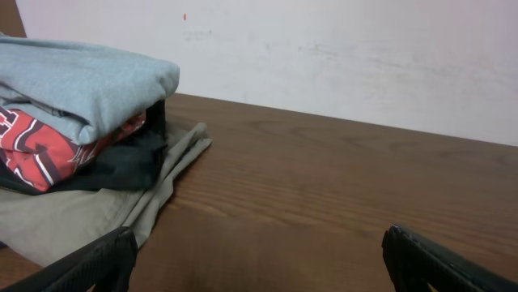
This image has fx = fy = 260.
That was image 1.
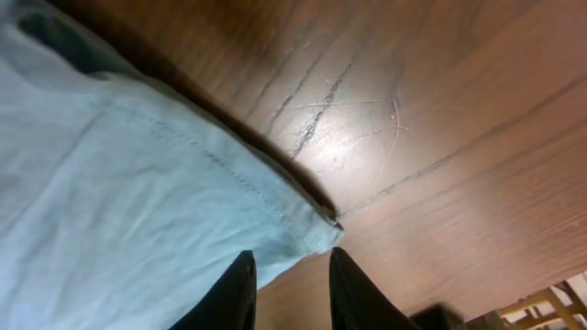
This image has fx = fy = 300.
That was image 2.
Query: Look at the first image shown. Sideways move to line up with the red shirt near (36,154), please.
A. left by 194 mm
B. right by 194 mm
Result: A. left by 194 mm
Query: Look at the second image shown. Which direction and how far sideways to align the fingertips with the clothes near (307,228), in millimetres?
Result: right by 8 mm
